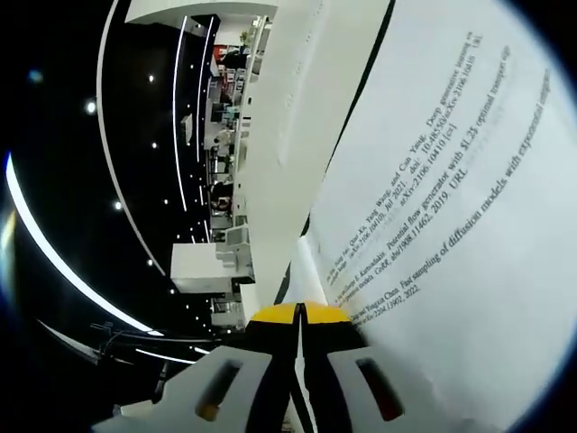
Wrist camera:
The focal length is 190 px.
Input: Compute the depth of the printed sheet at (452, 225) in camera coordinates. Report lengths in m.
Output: Approx. 0.037 m
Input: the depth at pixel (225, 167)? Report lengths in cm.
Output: Approx. 478.2 cm
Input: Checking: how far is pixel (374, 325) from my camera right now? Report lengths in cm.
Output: Approx. 6.7 cm
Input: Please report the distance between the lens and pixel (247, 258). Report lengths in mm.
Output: Approx. 3668 mm
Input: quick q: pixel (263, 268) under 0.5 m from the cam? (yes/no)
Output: Yes
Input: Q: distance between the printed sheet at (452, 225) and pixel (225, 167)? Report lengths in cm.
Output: Approx. 533.1 cm
